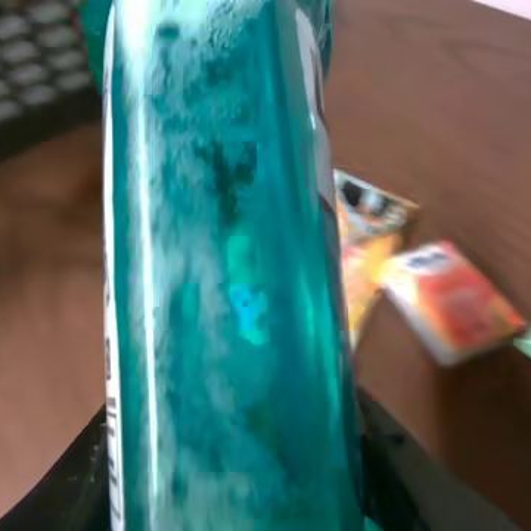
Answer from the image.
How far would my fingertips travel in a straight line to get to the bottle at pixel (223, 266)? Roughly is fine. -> 5 cm
